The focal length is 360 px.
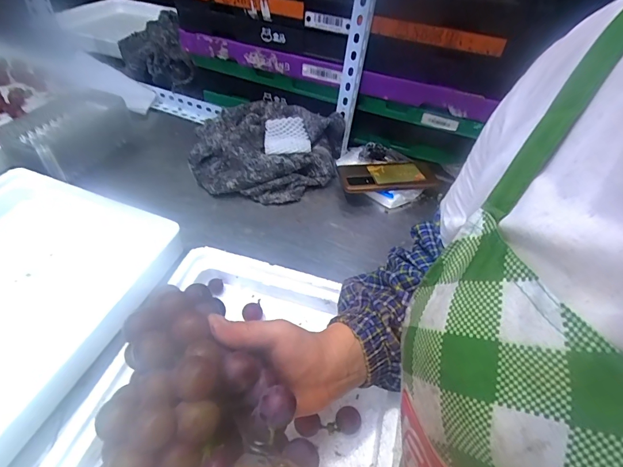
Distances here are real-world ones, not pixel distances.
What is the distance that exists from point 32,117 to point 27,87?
254 millimetres

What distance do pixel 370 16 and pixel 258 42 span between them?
206mm

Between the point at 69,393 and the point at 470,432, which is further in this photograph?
the point at 69,393

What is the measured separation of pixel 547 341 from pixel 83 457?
1.235 feet

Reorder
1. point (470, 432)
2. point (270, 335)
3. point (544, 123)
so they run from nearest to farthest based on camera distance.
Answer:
point (470, 432) → point (544, 123) → point (270, 335)

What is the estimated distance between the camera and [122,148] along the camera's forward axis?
69.1 centimetres

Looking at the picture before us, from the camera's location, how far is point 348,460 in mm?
351

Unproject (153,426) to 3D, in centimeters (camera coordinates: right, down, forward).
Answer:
(-8.8, 10.7, 20.0)

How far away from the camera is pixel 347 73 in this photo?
60.2cm

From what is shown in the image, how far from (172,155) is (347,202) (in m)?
0.36

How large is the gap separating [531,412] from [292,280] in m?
0.32

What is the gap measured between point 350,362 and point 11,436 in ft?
1.09

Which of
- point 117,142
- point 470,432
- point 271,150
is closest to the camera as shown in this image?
point 470,432

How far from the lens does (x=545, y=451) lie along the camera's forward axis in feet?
0.49

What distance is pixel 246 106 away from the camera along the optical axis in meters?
0.71

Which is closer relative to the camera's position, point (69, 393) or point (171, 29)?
point (69, 393)

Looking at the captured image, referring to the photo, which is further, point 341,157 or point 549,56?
point 341,157

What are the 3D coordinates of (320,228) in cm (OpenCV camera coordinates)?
(1.3, -0.9, 58.7)

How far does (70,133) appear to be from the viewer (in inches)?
25.32

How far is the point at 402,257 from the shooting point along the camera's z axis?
14.89 inches

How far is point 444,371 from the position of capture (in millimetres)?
200

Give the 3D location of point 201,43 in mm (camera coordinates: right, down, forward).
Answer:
(-203, -350, 666)

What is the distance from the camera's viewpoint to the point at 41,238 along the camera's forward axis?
48.1cm
